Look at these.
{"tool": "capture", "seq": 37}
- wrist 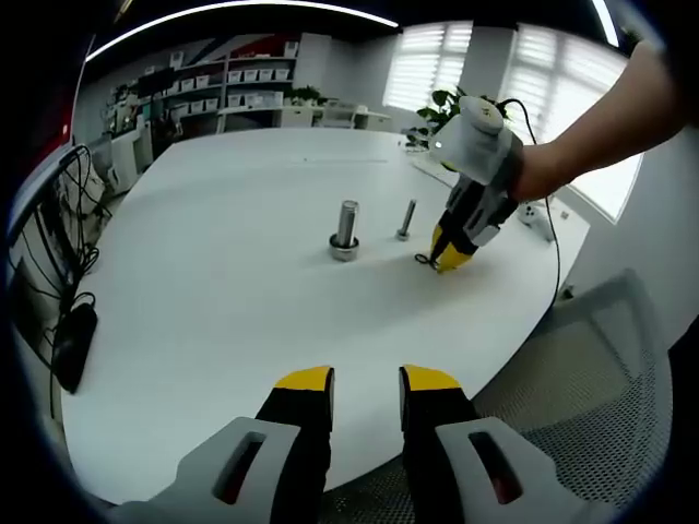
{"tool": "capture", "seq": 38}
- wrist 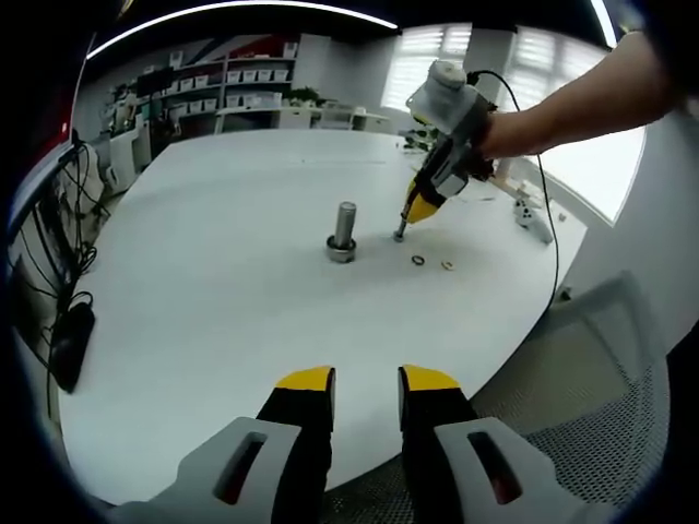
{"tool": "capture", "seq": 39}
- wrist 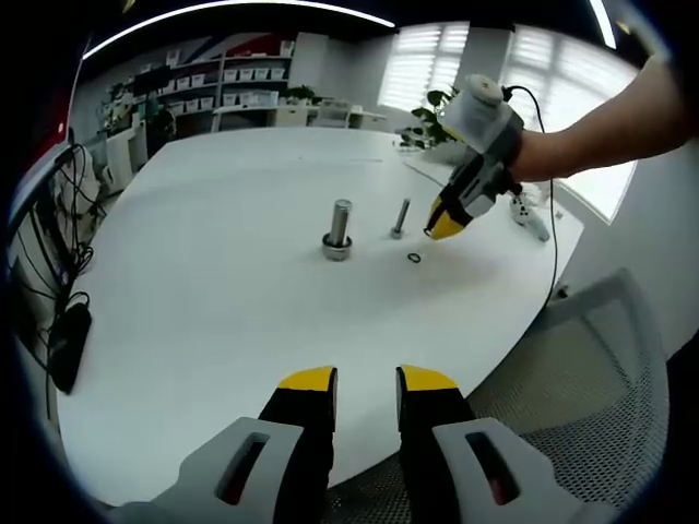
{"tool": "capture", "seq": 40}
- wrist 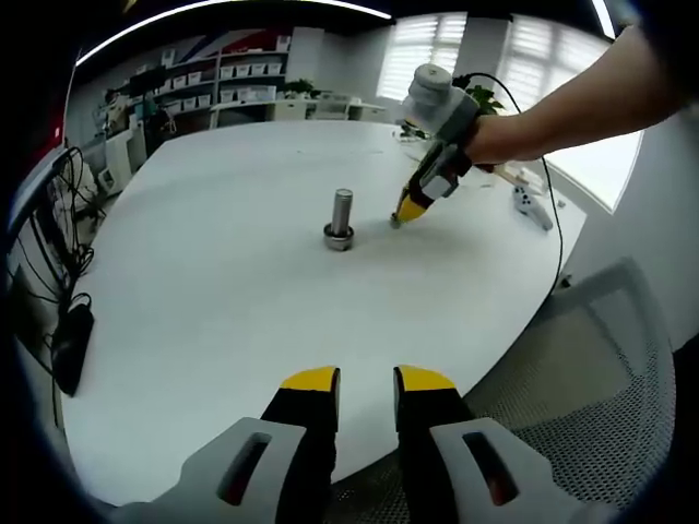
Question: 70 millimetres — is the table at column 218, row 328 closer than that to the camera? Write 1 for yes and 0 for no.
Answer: 0

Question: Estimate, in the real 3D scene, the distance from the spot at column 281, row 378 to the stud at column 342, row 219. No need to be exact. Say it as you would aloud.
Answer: One hundred seventy millimetres

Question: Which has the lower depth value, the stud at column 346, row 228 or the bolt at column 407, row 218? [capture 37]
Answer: The stud

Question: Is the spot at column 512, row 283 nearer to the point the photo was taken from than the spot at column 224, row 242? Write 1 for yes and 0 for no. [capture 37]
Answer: 0

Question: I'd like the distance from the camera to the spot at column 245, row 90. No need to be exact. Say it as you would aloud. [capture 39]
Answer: Three thousand two hundred seventy-four millimetres

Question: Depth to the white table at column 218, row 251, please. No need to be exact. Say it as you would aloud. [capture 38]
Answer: Two hundred forty-six millimetres

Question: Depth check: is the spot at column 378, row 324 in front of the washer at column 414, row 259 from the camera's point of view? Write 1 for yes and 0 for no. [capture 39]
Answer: 1

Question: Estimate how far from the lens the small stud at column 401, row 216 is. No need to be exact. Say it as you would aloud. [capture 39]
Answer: Three hundred nine millimetres

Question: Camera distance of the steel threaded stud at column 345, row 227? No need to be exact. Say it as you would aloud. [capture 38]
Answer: Two hundred fifty millimetres

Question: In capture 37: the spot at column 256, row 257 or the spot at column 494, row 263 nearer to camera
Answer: The spot at column 256, row 257

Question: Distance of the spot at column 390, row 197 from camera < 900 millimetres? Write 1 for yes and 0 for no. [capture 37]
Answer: 1

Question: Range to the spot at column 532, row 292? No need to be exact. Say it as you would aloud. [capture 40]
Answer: Two hundred seventy-eight millimetres

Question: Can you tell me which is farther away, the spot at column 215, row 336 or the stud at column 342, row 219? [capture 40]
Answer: The stud at column 342, row 219

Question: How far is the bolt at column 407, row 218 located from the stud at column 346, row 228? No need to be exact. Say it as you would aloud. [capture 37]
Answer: One hundred one millimetres

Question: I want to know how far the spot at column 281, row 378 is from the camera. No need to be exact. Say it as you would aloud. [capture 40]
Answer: One hundred fifty-two millimetres

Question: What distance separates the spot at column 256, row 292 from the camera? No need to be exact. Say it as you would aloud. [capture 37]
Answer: Two hundred fourteen millimetres

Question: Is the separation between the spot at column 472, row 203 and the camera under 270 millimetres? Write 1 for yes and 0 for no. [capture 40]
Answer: 0

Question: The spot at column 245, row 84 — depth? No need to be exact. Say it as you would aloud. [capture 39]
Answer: Three thousand one hundred ninety millimetres

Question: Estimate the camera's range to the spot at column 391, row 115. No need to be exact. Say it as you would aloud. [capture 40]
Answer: Three thousand two hundred seventeen millimetres

